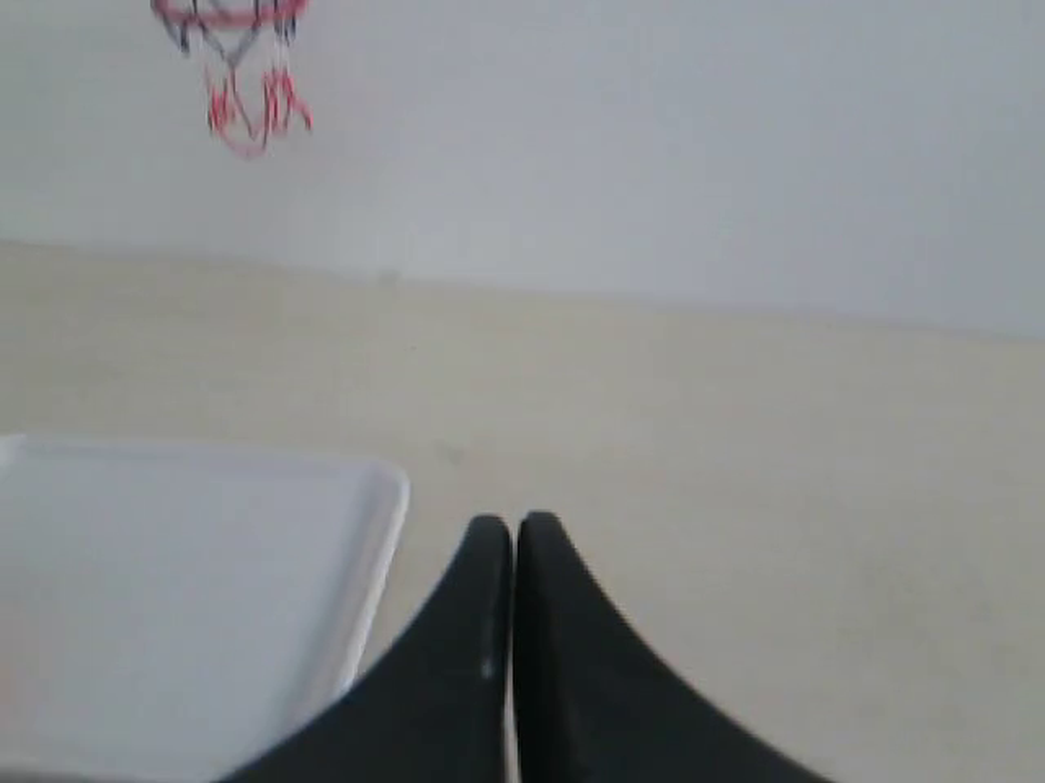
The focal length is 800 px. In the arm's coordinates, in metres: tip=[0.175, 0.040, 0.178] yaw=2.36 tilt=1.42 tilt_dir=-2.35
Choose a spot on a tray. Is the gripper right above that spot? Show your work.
Tray: pixel (379, 508)
Where the gripper would land: below the picture
Gap right in the picture ≈ -0.075 m
Gap up in the picture ≈ 0.261 m
Picture right, in the arm's axes = (cos(yaw), sin(yaw)) = (cos(2.36), sin(2.36)) = (-0.710, 0.704)
Picture up, in the arm's axes = (-sin(yaw), cos(yaw)) = (-0.704, -0.710)
Move = gap right × picture right + gap up × picture up = -0.075 × (-0.710, 0.704) + 0.261 × (-0.704, -0.710) = (-0.130, -0.238) m
Goal = tip + move = (0.175, 0.040) + (-0.130, -0.238) = (0.045, -0.198) m
Length of the move = √((-0.130)² + (-0.238)²) = 0.271 m
Lined up (within 0.02 m)? 0.271 ≥ 0.02, so no
